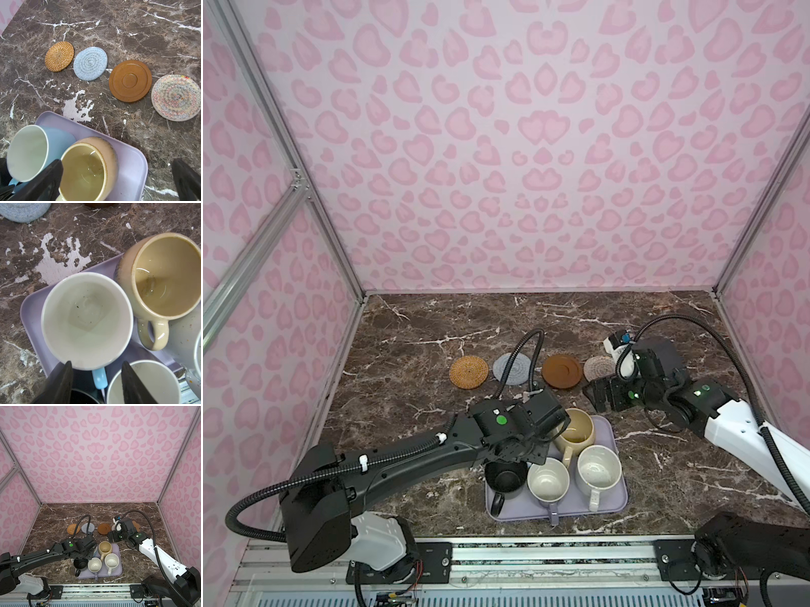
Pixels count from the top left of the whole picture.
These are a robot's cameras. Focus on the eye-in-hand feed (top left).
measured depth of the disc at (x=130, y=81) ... 281 mm
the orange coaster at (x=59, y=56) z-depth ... 393 mm
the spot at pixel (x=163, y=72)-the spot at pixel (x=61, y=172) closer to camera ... the spot at pixel (x=61, y=172)
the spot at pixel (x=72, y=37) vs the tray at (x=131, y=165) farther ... the spot at pixel (x=72, y=37)
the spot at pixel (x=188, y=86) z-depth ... 228 mm
